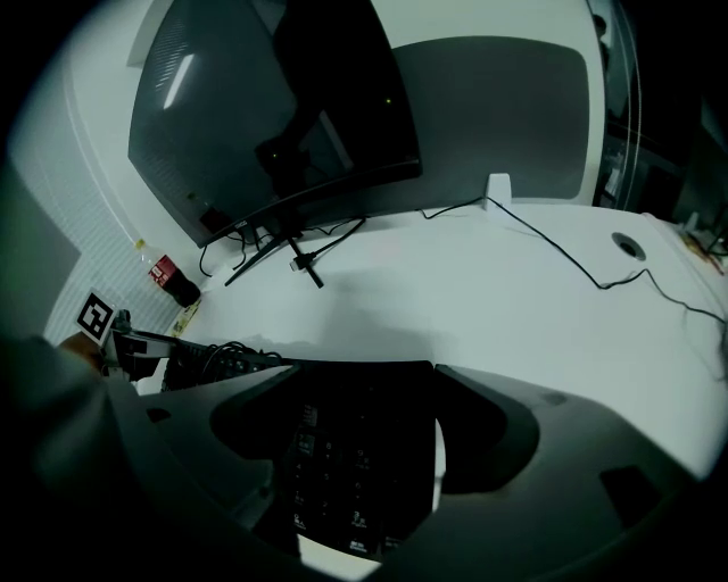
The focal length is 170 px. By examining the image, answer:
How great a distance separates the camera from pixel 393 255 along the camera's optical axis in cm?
23.2

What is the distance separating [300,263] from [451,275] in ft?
0.66

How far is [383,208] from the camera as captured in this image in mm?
313

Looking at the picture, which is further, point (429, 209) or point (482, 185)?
point (429, 209)

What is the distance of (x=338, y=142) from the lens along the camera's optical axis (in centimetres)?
13.5

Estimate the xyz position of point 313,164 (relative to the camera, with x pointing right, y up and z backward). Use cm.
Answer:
(-5.6, 13.0, -15.8)

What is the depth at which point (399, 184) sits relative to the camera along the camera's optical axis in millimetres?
264

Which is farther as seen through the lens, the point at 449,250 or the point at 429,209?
the point at 429,209

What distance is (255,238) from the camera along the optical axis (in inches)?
14.59

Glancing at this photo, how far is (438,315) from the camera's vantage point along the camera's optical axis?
15.2 centimetres

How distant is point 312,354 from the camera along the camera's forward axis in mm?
167

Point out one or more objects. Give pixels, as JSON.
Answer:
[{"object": "keyboard", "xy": [340, 455]}]

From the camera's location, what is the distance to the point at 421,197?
0.890ft

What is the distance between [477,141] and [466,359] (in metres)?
0.27

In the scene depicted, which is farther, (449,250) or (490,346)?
(449,250)

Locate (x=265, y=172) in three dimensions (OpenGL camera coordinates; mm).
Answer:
(-125, 141, -174)

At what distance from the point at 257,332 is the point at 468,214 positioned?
36.5 cm

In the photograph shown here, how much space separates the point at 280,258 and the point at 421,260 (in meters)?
0.29
